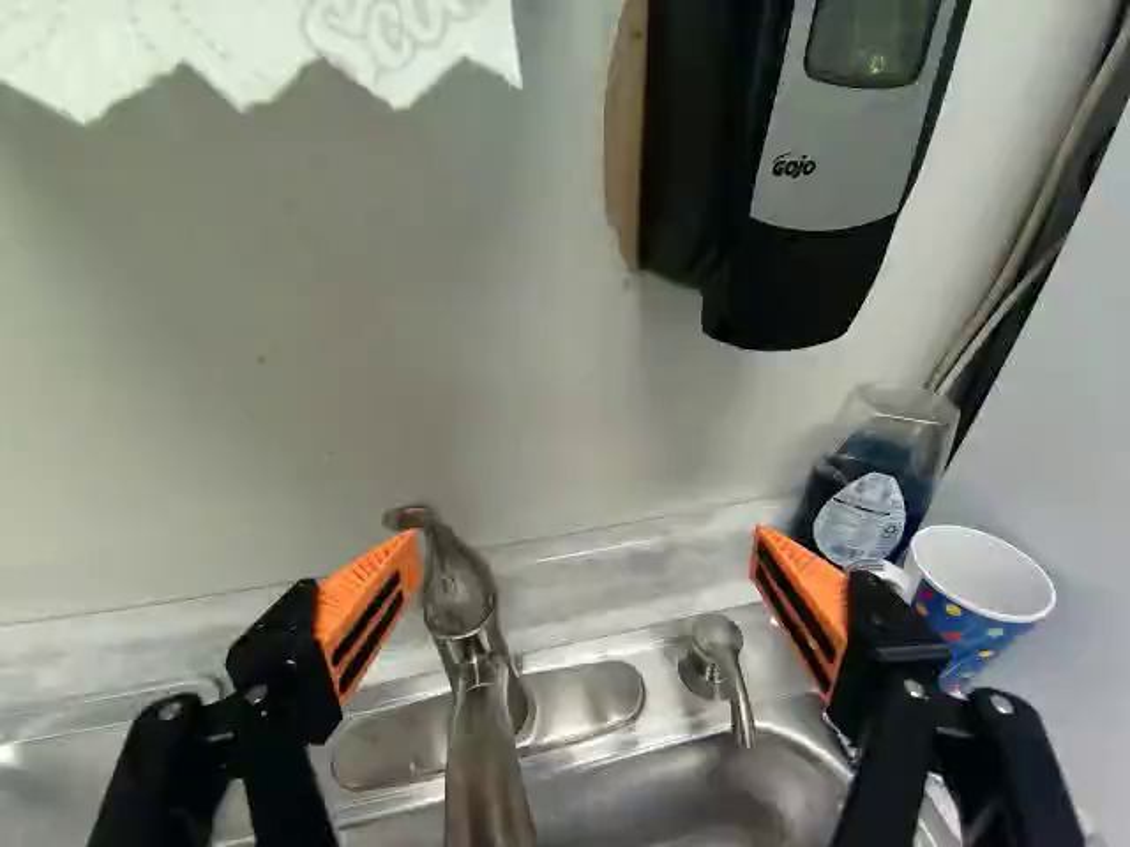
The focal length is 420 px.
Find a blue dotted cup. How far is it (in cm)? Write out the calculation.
Position in the image: (984, 592)
Edge pixels: (961, 527), (1003, 651)
Size in the image = √((1003 - 961)² + (651 - 527)²) = 131 px
Real size ≈ 9.0 cm
Depth = focal length · real size / size in the image = 420 · 9.0 / 131 = 28.9 cm
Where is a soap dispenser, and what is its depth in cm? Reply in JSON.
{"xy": [821, 194], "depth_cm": 18.3}
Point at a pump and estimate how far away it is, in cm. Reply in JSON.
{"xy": [715, 660], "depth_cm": 34.5}
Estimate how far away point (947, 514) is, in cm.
36.8
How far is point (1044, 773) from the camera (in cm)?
8.3
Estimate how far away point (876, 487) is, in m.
0.333
